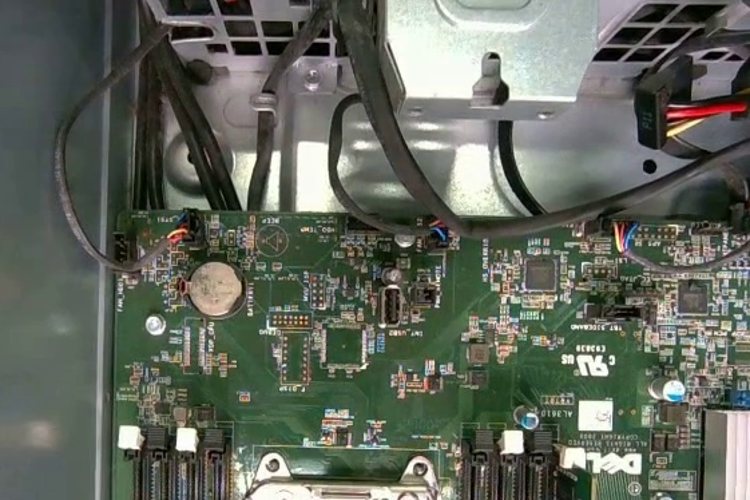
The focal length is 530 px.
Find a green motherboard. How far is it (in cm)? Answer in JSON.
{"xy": [336, 346], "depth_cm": 20.1}
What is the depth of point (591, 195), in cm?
21.3
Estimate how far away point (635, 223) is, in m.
0.181
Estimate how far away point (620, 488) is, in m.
0.200
